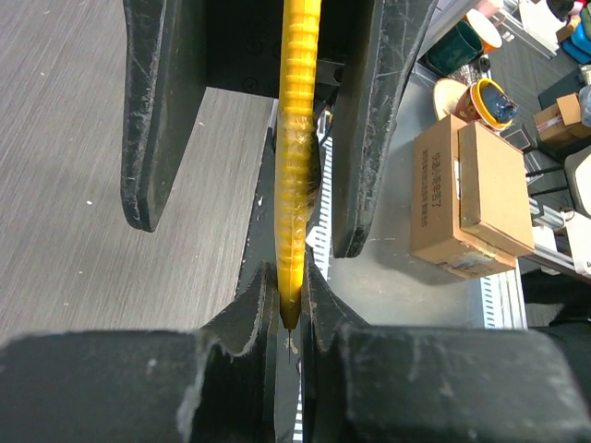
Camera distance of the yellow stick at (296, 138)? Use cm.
I'd say 10.3 cm.
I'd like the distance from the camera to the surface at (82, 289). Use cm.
37.9 cm from the camera.
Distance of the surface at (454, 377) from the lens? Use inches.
Depth: 1.2 in.
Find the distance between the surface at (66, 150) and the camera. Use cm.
Estimated at 41.7 cm.
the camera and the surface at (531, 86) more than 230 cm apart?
yep
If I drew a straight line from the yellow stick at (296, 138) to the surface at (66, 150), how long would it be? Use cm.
Straight line: 41.7 cm.
